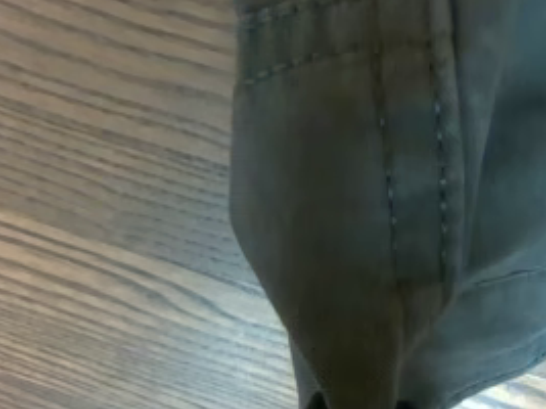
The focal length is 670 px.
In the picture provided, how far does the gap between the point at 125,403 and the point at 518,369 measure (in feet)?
0.471

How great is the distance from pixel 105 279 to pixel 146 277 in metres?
0.015

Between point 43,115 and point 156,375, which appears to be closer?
point 43,115

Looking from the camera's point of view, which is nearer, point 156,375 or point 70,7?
point 70,7

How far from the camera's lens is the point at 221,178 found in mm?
208

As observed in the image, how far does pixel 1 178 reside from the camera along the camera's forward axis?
9.01 inches

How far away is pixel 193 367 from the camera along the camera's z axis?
242 mm

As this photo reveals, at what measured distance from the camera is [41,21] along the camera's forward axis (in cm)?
20.2

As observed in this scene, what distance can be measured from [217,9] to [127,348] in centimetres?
12.6

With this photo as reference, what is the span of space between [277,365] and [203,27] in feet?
0.378

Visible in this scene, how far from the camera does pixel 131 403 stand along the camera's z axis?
257mm

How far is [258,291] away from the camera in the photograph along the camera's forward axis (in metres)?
0.222

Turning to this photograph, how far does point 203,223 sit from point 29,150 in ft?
0.195

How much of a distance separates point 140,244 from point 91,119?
4.3 cm

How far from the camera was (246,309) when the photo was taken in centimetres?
22.6

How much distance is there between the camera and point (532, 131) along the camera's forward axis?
0.161m

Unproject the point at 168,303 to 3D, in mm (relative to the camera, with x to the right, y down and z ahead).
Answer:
(-34, 34, 233)

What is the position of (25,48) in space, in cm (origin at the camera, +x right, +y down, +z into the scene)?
(-7.2, -4.6, 20.7)

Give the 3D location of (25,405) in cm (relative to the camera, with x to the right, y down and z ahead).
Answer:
(-9.4, 7.7, 27.1)

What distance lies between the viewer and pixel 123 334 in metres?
0.244
